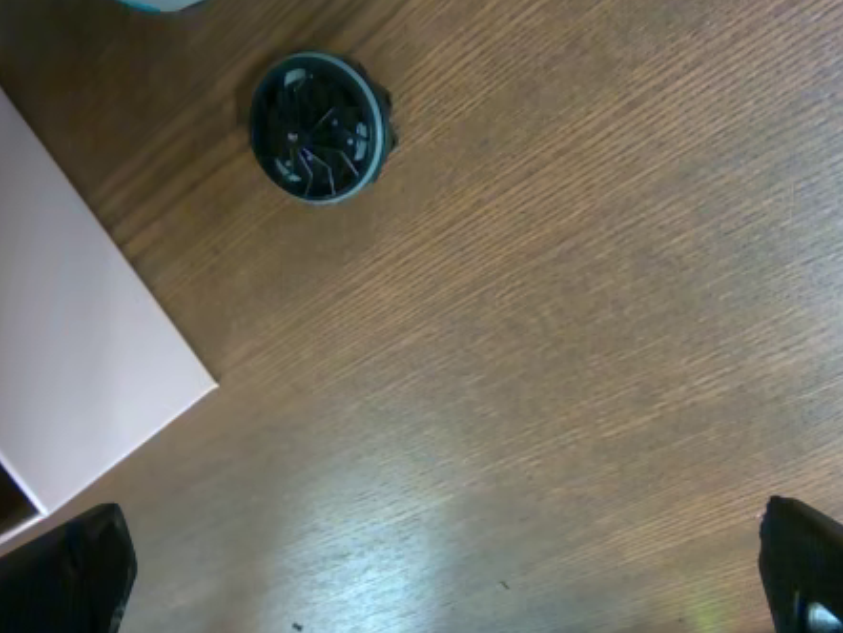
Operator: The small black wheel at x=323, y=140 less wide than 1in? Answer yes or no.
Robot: No
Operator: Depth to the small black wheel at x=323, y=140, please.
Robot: 22.4cm
